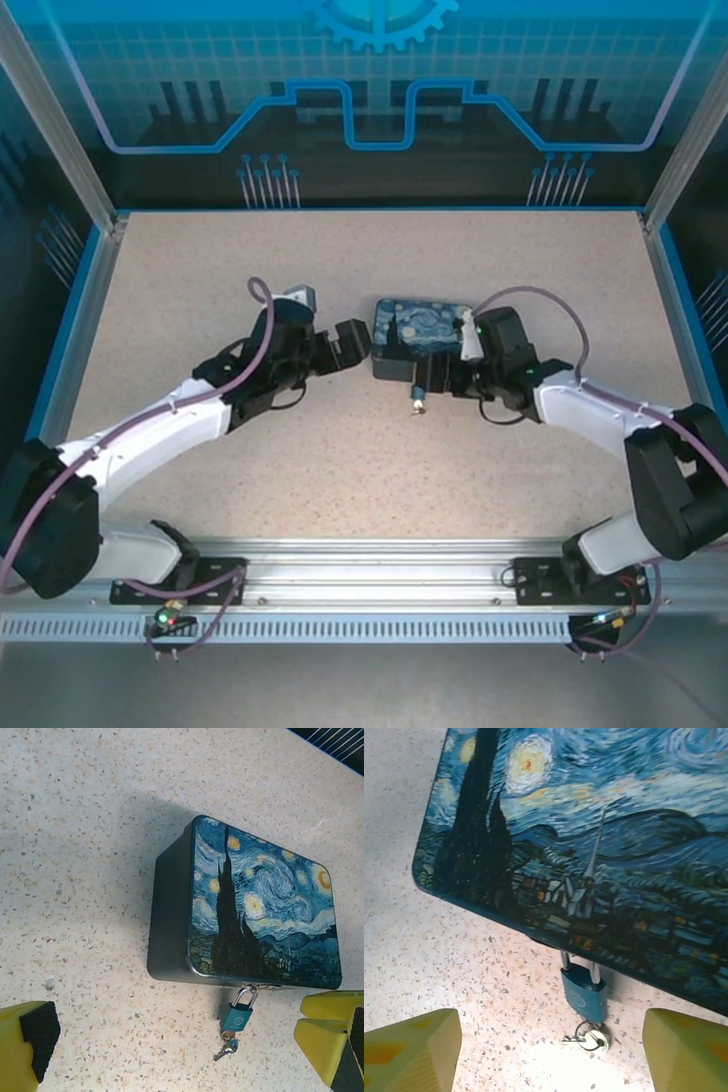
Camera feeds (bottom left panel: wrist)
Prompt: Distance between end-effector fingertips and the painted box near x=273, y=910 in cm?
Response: 17.5 centimetres

